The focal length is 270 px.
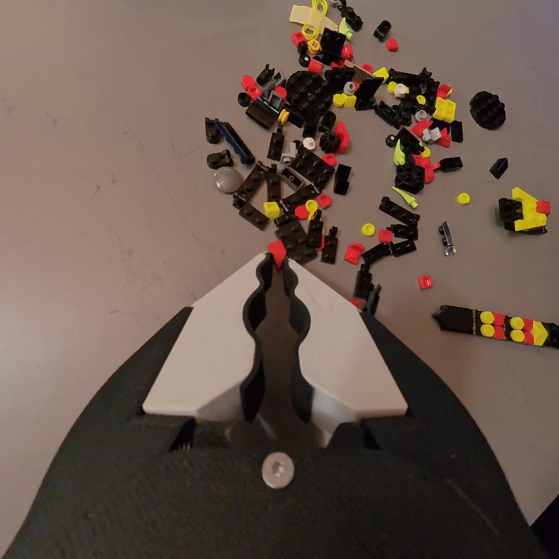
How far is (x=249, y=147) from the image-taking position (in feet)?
0.544

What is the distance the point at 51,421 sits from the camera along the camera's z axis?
0.387ft

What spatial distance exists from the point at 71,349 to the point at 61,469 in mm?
89

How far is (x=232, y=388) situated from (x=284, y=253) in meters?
0.097

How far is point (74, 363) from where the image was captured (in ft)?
0.408

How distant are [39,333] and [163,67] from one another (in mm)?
159

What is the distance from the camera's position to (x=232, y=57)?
17.5 centimetres

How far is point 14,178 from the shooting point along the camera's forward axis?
0.134 meters

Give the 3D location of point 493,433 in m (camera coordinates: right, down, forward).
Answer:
(0.134, 0.096, 0.165)

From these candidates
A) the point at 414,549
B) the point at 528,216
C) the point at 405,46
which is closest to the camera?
the point at 414,549

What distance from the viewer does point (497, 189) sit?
0.205 m

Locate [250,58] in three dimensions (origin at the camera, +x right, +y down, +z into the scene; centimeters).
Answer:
(-1.9, -14.2, 17.8)

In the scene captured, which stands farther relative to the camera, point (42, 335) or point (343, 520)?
point (42, 335)

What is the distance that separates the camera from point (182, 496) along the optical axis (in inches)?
1.81

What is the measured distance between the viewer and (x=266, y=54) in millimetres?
181

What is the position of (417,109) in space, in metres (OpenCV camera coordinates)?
(0.101, -0.123, 0.199)

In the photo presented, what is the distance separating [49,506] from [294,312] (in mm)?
80

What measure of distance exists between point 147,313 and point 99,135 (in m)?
0.098

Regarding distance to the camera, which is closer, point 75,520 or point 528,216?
point 75,520

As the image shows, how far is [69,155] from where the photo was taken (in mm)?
142

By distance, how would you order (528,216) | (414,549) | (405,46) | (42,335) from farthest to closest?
(405,46) → (528,216) → (42,335) → (414,549)

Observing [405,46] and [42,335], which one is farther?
[405,46]

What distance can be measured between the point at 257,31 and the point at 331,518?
24.7 centimetres
